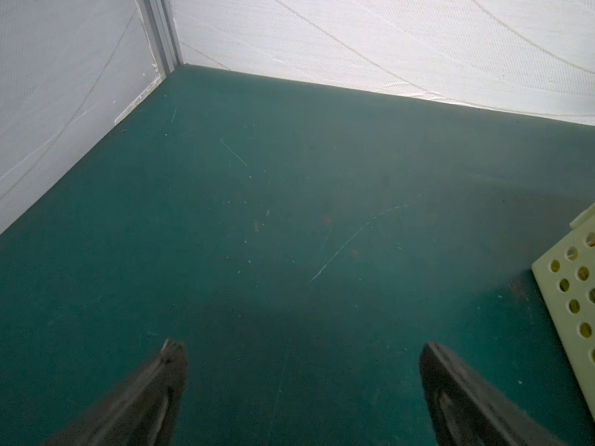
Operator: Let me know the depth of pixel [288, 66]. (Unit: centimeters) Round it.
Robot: 37 centimeters
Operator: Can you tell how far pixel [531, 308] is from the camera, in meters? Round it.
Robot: 0.18 meters
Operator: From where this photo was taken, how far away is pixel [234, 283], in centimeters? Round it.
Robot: 18 centimeters
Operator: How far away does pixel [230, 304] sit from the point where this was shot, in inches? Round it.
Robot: 7 inches
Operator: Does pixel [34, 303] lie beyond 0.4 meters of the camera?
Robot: No
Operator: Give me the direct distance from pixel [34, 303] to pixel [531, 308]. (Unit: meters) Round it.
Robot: 0.35 meters
